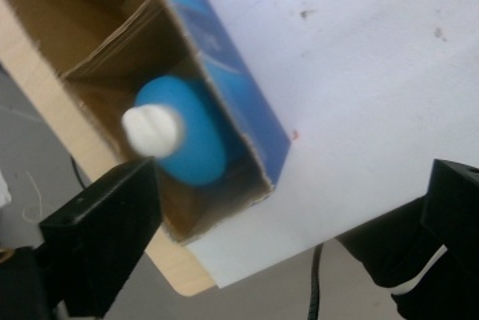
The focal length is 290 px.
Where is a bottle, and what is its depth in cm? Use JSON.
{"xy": [180, 132], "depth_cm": 18.0}
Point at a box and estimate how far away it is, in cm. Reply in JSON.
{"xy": [112, 43], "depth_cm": 19.8}
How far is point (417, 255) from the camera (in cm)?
46.2
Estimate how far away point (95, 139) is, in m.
0.42
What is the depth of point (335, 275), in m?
1.13
